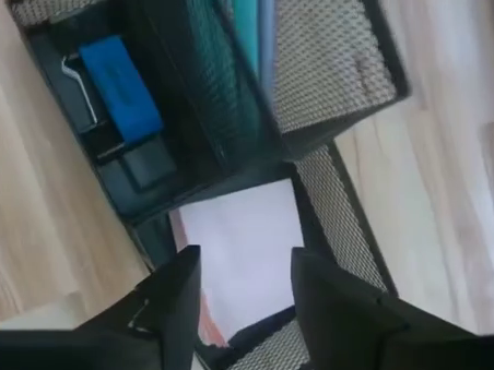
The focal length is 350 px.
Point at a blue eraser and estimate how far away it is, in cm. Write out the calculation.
Location: (116, 87)
Opposite edges: (97, 41), (146, 136)
Apparent size = sqrt((146 - 97)^2 + (136 - 41)^2) = 107 px
Physical size: about 5.0 cm
Depth = focal length * physical size / apparent size = 350 * 5.0 / 107 = 16.4 cm
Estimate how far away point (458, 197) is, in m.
0.265
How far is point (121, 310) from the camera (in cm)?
6.5
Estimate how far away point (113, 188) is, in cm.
18.3
